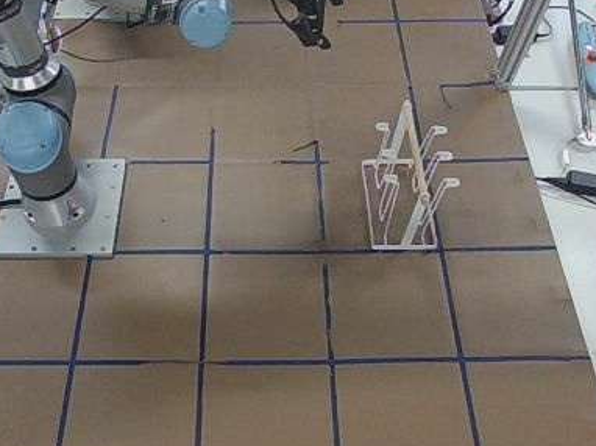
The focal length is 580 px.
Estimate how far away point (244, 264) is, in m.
1.163
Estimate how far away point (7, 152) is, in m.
1.021
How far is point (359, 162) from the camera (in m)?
1.295
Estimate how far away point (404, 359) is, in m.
1.062
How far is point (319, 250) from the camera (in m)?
1.181
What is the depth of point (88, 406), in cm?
102.5
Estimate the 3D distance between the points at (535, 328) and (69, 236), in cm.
93.7
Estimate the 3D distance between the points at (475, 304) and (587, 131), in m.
0.640
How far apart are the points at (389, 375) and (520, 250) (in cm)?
39.7
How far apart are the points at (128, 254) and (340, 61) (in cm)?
74.2
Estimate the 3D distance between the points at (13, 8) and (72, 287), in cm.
50.4
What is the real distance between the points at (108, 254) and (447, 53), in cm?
98.9
